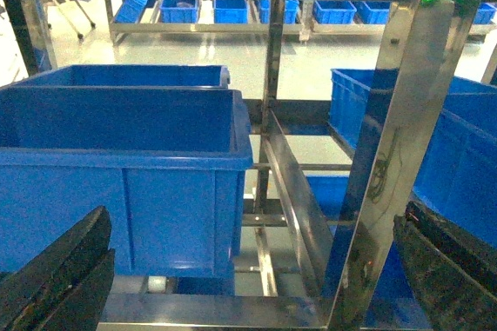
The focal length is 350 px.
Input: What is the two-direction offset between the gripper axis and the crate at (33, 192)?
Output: 22.4 centimeters to the left, 18.9 centimeters down.
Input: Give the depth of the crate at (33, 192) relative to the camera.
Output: ~39.3 centimeters.
